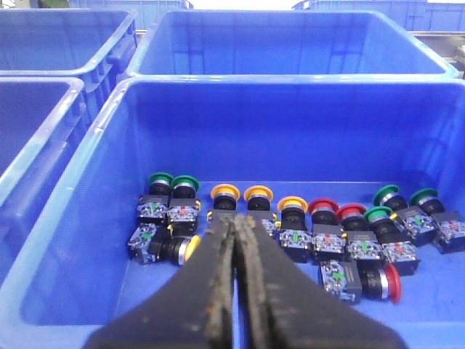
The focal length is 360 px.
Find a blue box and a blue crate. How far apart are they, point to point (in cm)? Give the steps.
Blue box: at (338, 138), depth: about 48.5 cm
Blue crate: at (192, 43), depth: about 71.8 cm
Gap in the image plane: about 30.3 cm
Depth gap = 71.8 - 48.5 = 23.3 cm
Total distance = sqrt(gap in the image plane^2 + depth gap^2) = sqrt(30.3^2 + 23.3^2) = 38.2 cm
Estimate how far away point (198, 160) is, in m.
0.50
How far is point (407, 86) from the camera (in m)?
0.44
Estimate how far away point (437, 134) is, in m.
0.48
